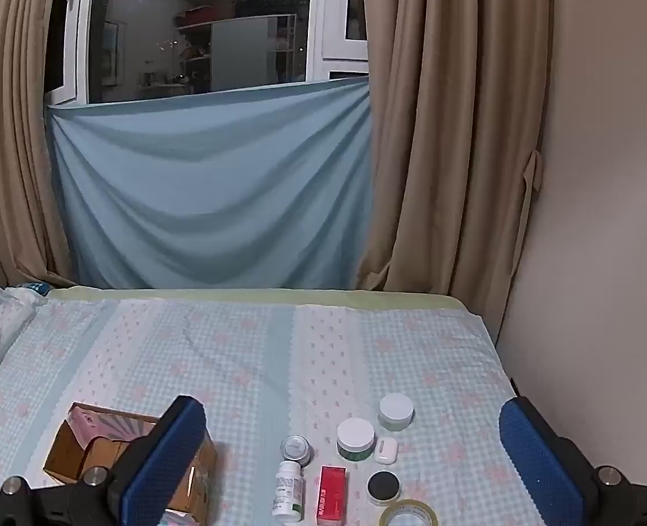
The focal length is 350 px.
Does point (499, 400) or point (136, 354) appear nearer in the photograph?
point (499, 400)

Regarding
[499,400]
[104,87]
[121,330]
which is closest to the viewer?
[499,400]

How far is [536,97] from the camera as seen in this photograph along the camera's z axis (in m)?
0.736

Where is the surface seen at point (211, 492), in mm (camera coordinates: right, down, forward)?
(-202, 386, 483)

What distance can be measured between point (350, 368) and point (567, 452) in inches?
27.92

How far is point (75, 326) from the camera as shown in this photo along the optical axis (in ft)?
2.799

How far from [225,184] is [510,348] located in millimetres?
1052

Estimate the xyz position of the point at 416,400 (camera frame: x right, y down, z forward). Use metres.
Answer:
(0.191, 0.281, 0.661)

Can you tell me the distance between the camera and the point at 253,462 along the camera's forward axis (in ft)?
1.785

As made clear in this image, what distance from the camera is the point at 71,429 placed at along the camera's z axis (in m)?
0.490

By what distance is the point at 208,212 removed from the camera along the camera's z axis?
1127 mm

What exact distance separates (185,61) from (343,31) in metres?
0.526

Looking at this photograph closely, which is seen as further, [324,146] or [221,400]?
[324,146]

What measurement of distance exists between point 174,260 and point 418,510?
1117 mm

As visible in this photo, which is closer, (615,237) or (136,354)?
(615,237)

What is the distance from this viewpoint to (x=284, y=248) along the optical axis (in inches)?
46.96

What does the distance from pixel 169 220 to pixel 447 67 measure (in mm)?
992

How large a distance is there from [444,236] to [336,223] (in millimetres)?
359

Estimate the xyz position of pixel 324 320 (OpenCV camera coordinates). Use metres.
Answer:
(0.002, 0.146, 0.883)

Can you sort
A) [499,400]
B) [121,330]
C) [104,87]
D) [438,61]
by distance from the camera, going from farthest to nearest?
[104,87] > [121,330] > [438,61] > [499,400]

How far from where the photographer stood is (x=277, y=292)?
3.264ft

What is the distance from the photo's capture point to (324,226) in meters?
1.152

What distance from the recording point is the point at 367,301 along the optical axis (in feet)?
3.136
